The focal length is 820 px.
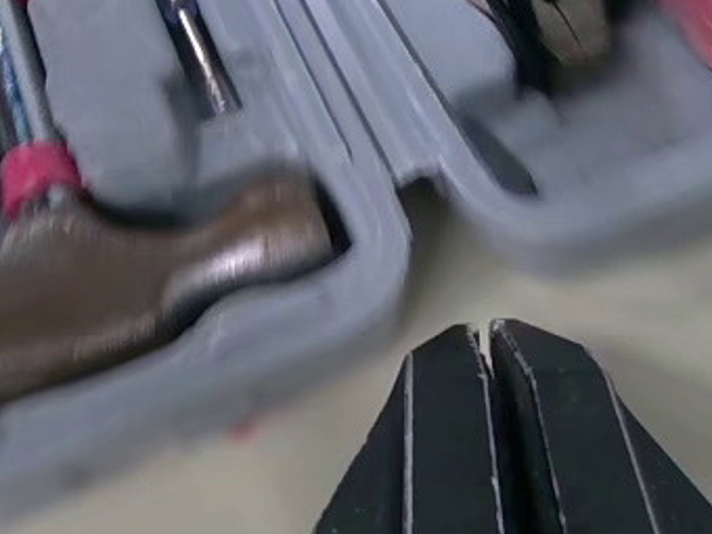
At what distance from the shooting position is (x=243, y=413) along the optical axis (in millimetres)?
111

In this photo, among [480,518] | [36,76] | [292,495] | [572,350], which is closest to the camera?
[480,518]

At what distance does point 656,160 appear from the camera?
113 millimetres

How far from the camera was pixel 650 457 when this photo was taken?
0.066 m

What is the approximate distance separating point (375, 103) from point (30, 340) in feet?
0.196

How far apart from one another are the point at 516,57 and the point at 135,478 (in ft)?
0.278

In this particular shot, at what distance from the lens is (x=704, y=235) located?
117mm

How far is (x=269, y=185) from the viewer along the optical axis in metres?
0.118

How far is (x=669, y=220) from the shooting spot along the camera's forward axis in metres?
0.112

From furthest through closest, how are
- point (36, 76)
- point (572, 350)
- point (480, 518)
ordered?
1. point (36, 76)
2. point (572, 350)
3. point (480, 518)

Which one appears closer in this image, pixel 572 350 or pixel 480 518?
pixel 480 518

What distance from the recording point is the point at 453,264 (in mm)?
121

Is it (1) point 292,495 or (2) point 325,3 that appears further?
(2) point 325,3

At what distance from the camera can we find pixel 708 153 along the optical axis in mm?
113

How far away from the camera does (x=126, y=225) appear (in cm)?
12.6

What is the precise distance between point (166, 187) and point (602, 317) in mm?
68

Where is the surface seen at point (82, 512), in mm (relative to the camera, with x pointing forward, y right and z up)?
(112, -37, -33)

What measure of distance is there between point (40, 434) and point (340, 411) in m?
0.039

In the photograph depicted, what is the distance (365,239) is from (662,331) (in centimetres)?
4.7

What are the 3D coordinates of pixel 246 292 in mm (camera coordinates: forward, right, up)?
(111, -15, -3)

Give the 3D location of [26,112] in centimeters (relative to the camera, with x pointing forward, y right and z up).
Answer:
(13.1, -5.1, 2.4)

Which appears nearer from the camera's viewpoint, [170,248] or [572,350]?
[572,350]
